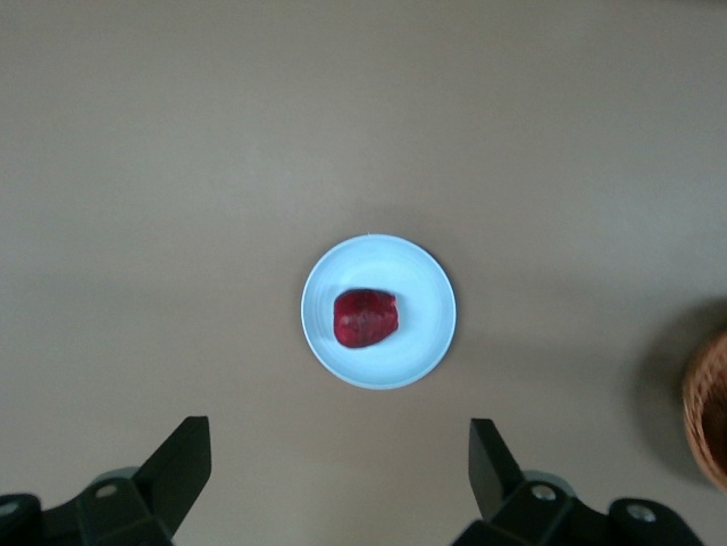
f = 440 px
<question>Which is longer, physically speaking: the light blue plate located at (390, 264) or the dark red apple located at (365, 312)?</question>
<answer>The light blue plate</answer>
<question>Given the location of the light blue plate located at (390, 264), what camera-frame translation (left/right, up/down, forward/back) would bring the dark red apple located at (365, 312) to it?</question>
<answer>Right: 32 mm, up: 57 mm, forward: 57 mm</answer>
